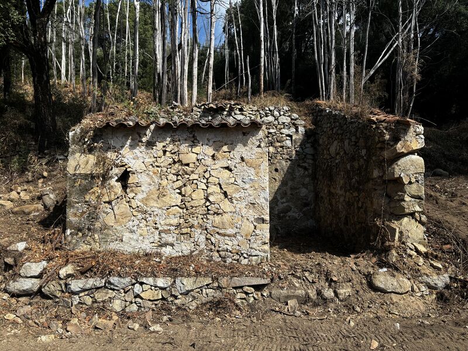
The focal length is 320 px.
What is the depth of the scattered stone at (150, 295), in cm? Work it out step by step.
Endpoints: (139, 295), (162, 295)
Actual size: about 33.0 cm
Size in the image = 162 - 139 = 23 px
Distance from the camera = focal length * actual size / size in the image = 320 * 33.0 / 23 = 459.1 cm
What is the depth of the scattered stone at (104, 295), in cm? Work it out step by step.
Endpoints: (95, 300), (114, 292)
Actual size: about 30.3 cm
Size in the image = sqrt((114 - 95)^2 + (300 - 292)^2) = 21 px
Distance from the camera = focal length * actual size / size in the image = 320 * 30.3 / 21 = 461.7 cm
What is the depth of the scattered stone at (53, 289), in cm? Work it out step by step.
Endpoints: (41, 289), (63, 289)
Actual size: about 31.3 cm
Size in the image = 63 - 41 = 22 px
Distance from the camera = focal length * actual size / size in the image = 320 * 31.3 / 22 = 455.3 cm
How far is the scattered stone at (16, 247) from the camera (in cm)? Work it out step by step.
Endpoints: (7, 250), (27, 243)
Actual size: about 32.7 cm
Size in the image = sqrt((27 - 7)^2 + (250 - 243)^2) = 21 px
Distance from the camera = focal length * actual size / size in the image = 320 * 32.7 / 21 = 498.3 cm
